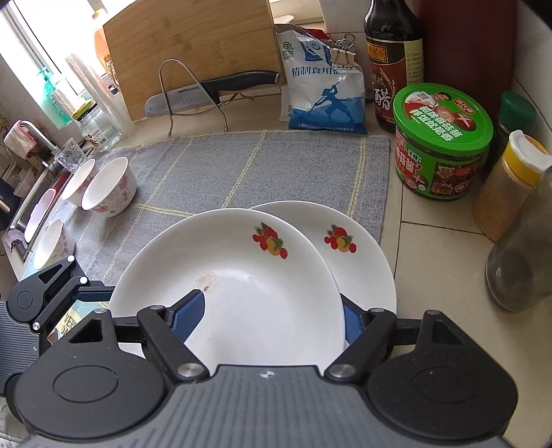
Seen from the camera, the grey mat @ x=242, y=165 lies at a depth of 33.3 centimeters.
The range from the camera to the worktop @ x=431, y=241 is 19.9 centimeters.
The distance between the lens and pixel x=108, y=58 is 41.9 centimeters.
